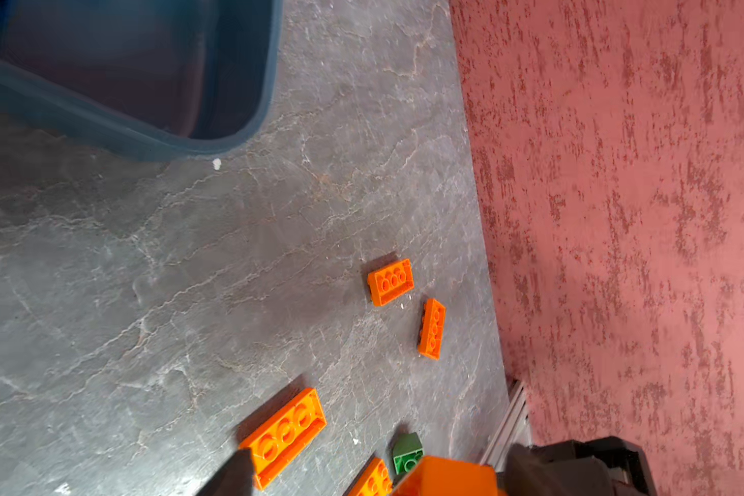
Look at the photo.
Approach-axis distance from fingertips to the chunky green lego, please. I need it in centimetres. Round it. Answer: 18 centimetres
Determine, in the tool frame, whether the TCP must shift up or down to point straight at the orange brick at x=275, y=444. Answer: down
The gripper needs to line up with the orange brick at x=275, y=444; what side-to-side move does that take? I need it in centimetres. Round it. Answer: left 7 centimetres
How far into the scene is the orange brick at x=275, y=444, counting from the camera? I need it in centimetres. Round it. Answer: 24 centimetres
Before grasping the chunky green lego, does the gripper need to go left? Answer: no
